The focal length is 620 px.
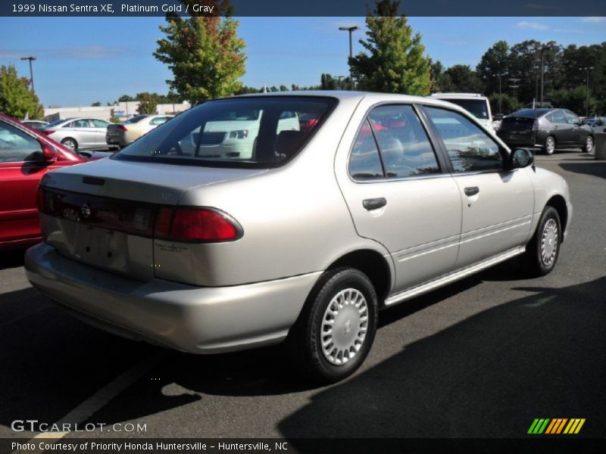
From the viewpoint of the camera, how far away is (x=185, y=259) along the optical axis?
9.47 feet

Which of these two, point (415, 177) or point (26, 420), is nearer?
point (26, 420)

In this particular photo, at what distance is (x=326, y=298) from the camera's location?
10.8ft

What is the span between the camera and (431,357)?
3.84 meters

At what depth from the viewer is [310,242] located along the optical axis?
317 centimetres

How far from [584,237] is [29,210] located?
6.17m

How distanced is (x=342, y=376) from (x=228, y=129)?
167 centimetres

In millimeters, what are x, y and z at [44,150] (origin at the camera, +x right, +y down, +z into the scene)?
(-2508, -738, 6039)

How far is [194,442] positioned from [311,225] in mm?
1179

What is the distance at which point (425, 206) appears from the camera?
12.9 feet

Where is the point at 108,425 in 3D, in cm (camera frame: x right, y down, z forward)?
(-94, 96, 301)

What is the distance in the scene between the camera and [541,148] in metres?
21.7

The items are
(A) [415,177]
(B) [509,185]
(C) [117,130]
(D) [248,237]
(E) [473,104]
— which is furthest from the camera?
(C) [117,130]

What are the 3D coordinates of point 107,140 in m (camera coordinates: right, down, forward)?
(-7.93, -3.51, 25.23)

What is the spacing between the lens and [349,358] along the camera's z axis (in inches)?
139

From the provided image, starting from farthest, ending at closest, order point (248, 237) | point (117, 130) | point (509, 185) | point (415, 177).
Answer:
point (117, 130)
point (509, 185)
point (415, 177)
point (248, 237)

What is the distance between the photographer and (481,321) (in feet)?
14.8

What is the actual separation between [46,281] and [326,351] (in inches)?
63.6

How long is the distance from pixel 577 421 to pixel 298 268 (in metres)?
1.56

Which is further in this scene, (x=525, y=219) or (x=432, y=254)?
(x=525, y=219)

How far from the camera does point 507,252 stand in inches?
199

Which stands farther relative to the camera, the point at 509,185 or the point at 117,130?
the point at 117,130

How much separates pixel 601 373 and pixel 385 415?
1.41 meters
